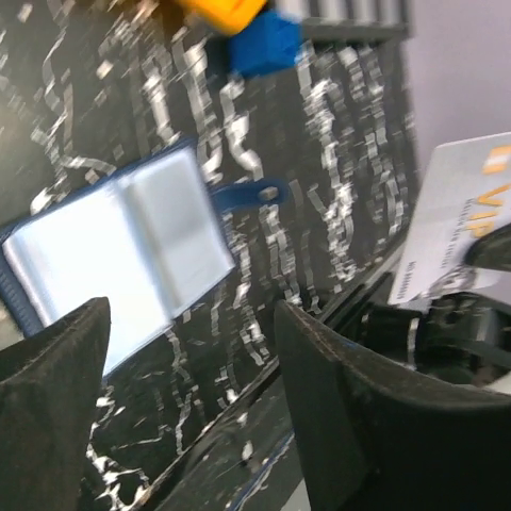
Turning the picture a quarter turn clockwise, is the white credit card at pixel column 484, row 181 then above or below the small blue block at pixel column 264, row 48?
Below
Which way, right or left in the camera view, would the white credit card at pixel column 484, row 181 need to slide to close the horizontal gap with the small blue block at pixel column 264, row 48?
Left
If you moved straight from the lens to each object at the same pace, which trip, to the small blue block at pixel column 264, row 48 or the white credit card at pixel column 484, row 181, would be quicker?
The white credit card
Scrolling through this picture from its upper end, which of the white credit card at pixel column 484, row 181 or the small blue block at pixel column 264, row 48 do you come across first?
The small blue block
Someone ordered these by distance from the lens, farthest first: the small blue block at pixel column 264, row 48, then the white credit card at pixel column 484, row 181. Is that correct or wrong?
Correct
